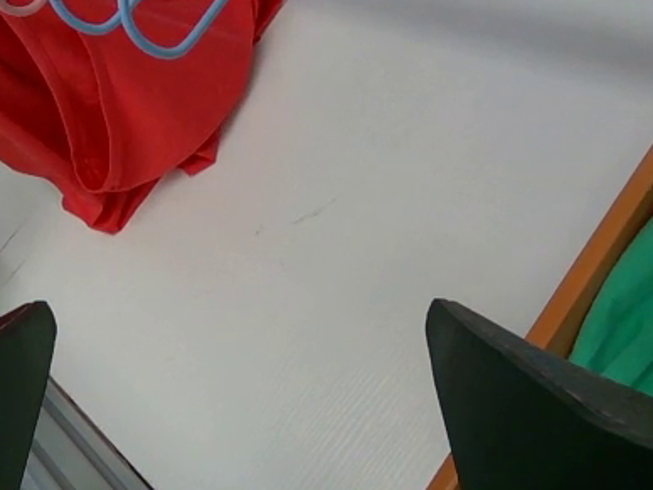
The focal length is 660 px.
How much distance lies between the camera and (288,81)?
0.61 meters

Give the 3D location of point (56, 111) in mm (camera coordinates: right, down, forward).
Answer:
(-228, -113, 531)

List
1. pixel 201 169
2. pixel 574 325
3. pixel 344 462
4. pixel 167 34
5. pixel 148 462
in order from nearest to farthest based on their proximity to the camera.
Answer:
1. pixel 574 325
2. pixel 344 462
3. pixel 148 462
4. pixel 167 34
5. pixel 201 169

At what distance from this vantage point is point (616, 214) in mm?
266

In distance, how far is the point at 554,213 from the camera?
0.46 meters

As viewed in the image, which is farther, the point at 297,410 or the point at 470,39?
the point at 470,39

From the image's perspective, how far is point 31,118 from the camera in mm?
510

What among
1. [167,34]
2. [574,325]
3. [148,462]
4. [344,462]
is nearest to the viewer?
[574,325]

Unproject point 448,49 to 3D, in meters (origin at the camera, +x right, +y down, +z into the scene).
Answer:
(0.100, -0.162, 0.558)

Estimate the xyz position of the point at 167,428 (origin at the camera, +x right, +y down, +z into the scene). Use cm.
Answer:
(-11.9, 13.7, 47.9)

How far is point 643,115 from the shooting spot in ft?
1.54

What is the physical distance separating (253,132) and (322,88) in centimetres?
7.3

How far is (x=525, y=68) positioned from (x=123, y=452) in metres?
0.42

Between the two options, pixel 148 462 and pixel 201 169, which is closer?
pixel 148 462

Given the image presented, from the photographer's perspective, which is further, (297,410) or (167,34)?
(167,34)

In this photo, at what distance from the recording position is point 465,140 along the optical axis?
1.673 ft

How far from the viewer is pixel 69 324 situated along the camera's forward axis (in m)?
0.56

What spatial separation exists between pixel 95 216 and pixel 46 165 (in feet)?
0.27

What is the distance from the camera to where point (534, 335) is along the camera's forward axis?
0.835 feet

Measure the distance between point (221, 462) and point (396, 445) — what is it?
12.4 cm

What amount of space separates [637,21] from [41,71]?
0.45 meters

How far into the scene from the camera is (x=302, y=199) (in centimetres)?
53.8

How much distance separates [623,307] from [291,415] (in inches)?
9.92
